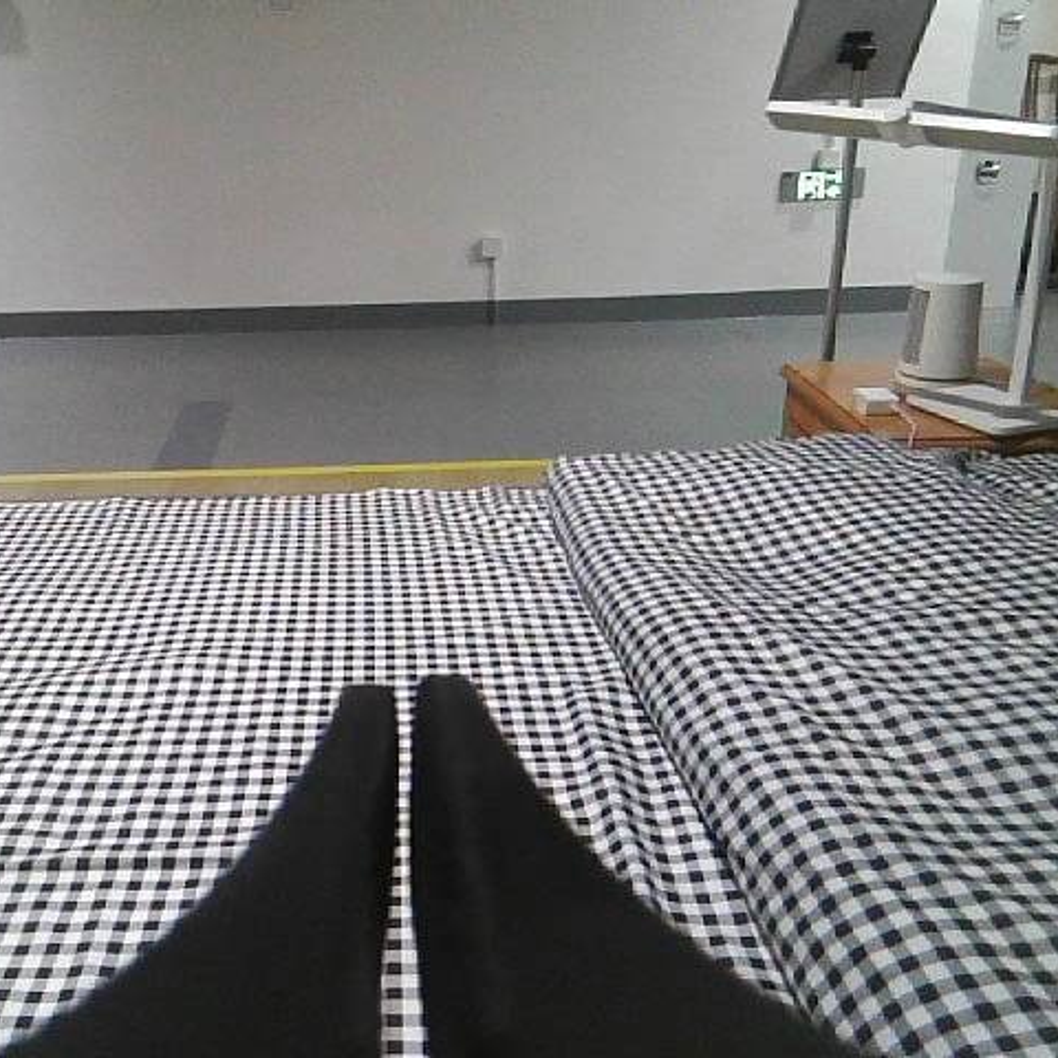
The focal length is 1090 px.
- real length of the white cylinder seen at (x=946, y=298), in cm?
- 18 cm.
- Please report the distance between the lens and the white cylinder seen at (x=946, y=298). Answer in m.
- 1.81 m.
